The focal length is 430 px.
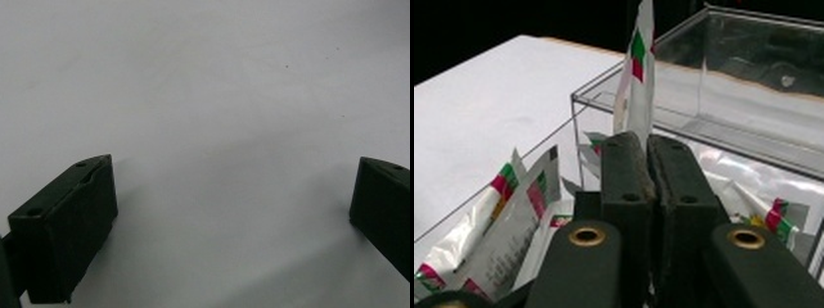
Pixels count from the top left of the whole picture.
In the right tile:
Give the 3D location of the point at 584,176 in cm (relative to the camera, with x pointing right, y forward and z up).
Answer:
(-2.1, 26.1, -1.4)

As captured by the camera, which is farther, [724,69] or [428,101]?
[428,101]

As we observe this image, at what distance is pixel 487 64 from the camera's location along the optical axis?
1.831 feet

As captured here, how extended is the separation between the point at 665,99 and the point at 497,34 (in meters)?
1.236

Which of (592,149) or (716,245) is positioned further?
(592,149)

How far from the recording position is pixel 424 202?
0.346 m

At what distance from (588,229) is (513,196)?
128mm

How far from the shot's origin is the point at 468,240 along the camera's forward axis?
18.1 cm

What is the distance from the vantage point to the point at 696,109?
0.432 meters

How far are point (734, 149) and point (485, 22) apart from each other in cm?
136.3

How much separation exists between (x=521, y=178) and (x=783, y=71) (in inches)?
10.18

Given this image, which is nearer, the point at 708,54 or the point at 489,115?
the point at 708,54

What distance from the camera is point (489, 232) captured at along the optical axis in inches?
7.38

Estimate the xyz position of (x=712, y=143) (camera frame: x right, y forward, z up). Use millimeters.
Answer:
(46, 213, 5)

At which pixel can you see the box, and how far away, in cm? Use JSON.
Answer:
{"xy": [783, 97], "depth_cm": 37.9}

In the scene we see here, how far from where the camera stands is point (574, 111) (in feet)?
0.850

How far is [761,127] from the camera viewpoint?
0.406m

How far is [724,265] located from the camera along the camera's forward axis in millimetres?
68
